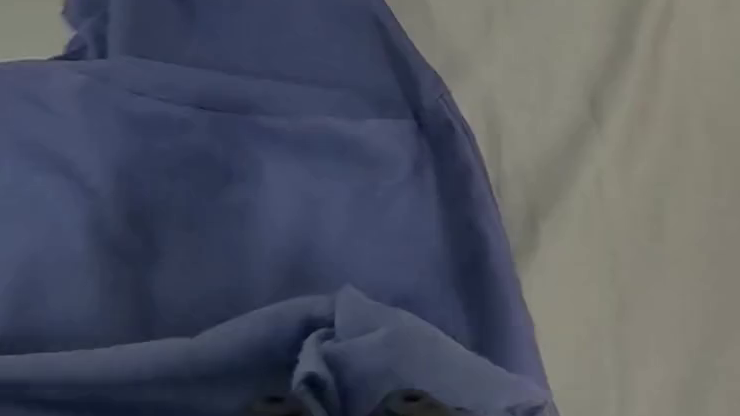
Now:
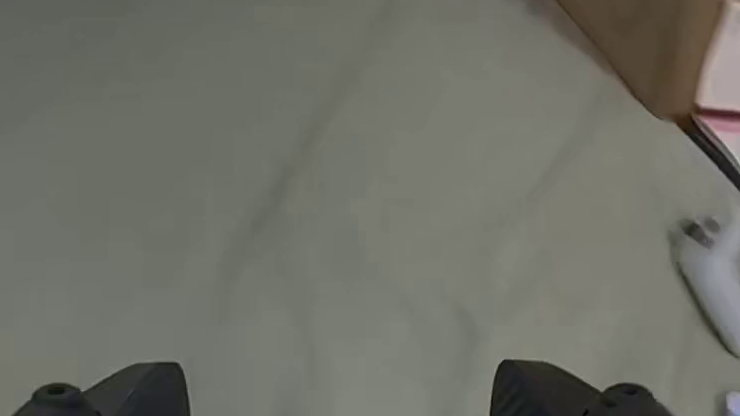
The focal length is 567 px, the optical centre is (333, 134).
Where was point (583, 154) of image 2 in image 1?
[658, 12]
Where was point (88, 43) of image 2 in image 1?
out of view
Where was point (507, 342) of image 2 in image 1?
out of view
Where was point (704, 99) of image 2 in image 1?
out of view
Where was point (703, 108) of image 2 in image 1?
out of view
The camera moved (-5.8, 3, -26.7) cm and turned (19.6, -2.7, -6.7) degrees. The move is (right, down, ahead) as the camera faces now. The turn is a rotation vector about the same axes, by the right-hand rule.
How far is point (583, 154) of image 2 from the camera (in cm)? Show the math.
Match in image 1: (658, 12)
Lens distortion: too large to triangulate
Estimated depth ~ 53.9 cm
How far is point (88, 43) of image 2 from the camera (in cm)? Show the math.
Match in image 1: out of view, so can't triangulate
Estimated depth ~ 78.2 cm
